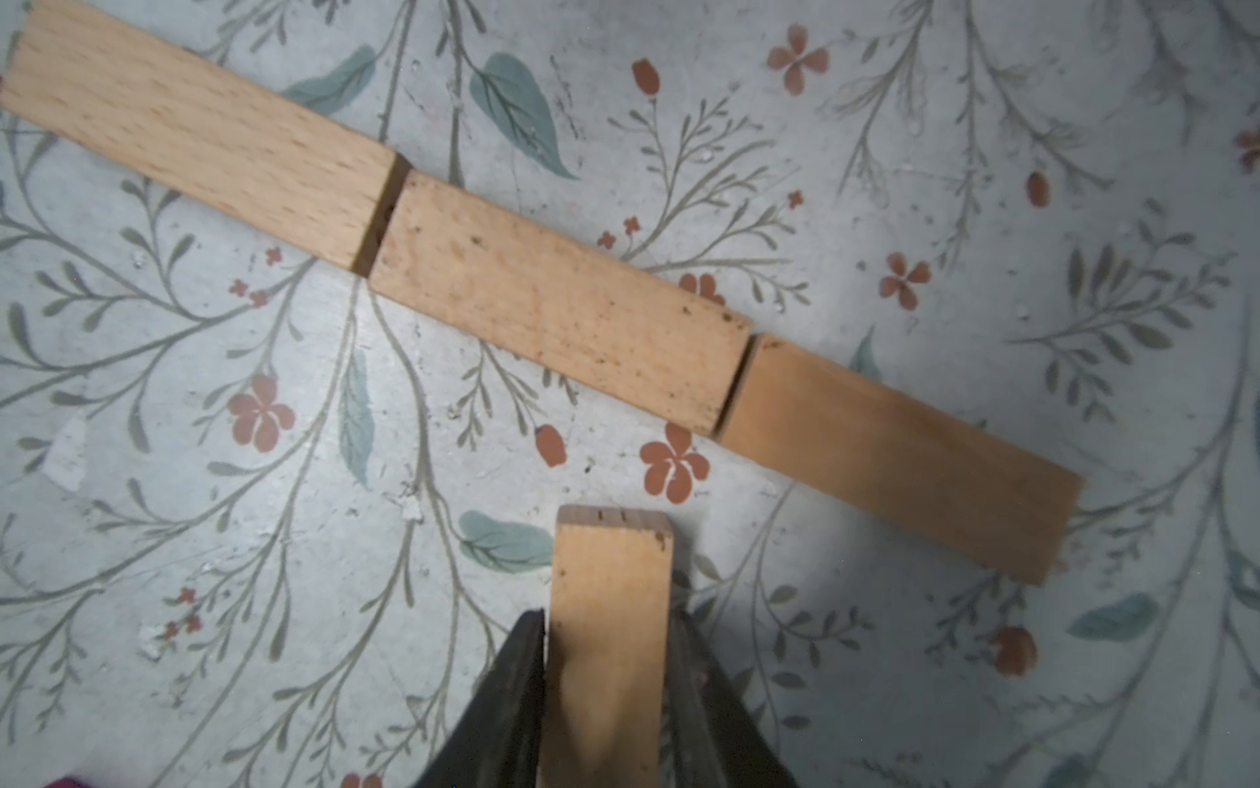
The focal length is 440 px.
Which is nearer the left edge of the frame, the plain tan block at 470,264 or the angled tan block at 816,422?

The plain tan block

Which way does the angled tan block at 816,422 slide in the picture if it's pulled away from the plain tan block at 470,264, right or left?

Right

